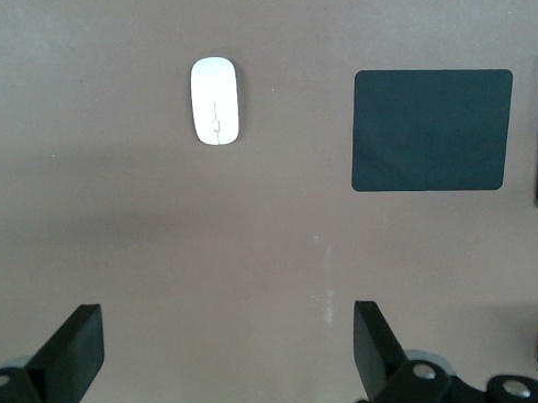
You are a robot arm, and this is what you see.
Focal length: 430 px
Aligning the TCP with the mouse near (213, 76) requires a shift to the left.
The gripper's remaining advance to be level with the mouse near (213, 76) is 15 inches.
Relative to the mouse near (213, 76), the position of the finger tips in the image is lower.
